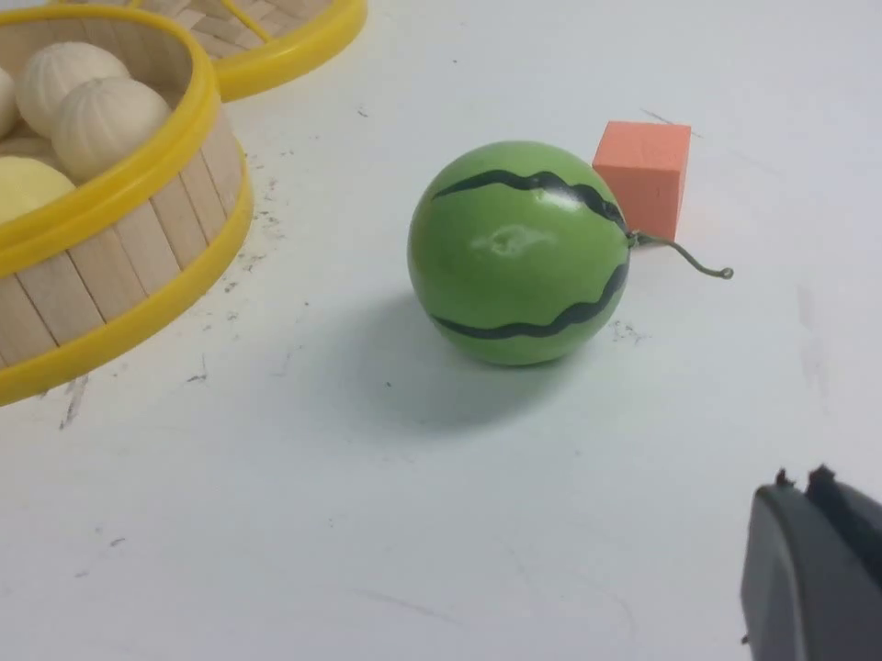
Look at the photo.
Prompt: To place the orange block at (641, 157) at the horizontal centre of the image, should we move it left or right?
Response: left

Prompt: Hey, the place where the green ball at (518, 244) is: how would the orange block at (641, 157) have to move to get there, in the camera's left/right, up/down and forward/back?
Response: left by 5.1 cm, down by 4.2 cm and back by 7.0 cm

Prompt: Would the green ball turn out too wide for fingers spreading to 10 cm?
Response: no

